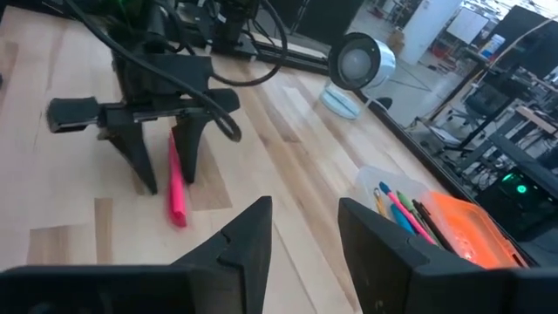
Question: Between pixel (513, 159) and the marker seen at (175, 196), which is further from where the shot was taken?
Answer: Pixel (513, 159) is more distant.

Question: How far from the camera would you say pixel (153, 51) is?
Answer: Maybe 0.282m.

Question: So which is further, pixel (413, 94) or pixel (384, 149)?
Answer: Pixel (413, 94), I'd say.

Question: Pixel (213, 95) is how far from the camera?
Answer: Looks like 0.325m.

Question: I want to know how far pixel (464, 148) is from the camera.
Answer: Roughly 3.147m from the viewpoint.

